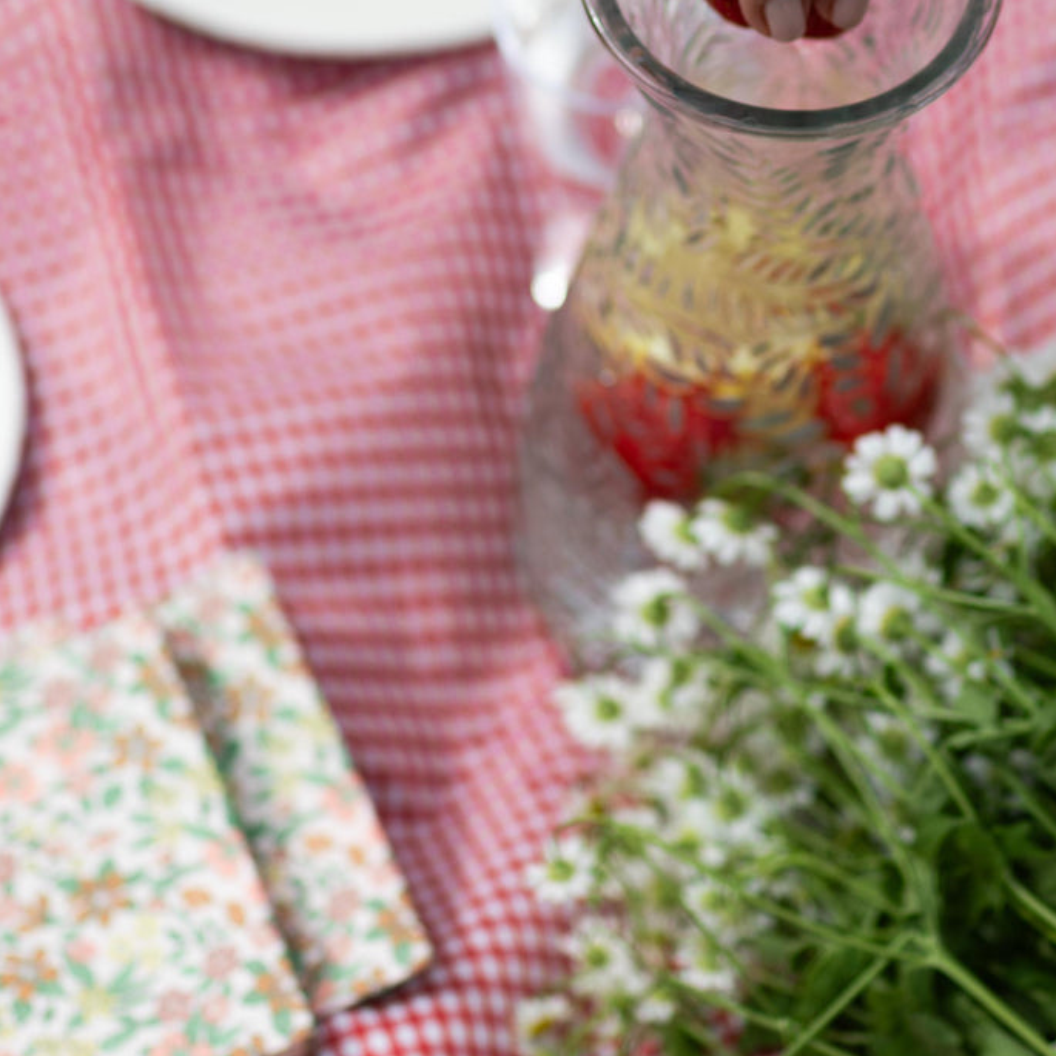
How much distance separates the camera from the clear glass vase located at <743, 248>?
Approx. 77.1 cm.

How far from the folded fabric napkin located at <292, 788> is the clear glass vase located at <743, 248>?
Approx. 20.4 cm.

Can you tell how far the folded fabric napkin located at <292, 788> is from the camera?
Approx. 85.4 cm.

